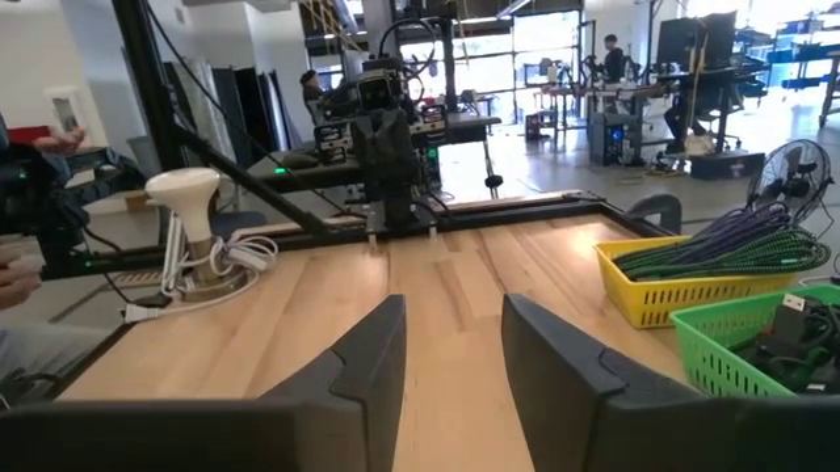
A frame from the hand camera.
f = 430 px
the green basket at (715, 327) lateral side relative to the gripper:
right
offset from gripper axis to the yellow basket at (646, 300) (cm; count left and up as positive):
(-20.7, -14.2)
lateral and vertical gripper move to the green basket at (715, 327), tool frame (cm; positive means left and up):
(-23.3, -13.3)
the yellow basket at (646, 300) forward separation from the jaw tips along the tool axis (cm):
26.0
